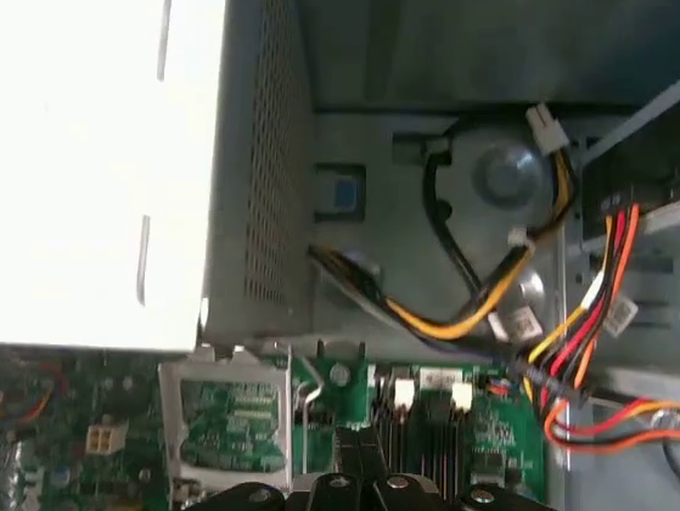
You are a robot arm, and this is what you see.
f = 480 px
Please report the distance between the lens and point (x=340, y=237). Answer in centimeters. Roughly 21.0 centimeters from the viewpoint.
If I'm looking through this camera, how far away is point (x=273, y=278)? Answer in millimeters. About 101 millimeters.
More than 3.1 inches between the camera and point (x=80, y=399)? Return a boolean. True
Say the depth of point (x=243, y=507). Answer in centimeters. Looks like 9.4 centimeters.
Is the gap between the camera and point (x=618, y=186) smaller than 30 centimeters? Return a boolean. True
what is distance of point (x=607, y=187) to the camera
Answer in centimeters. About 18.0 centimeters.
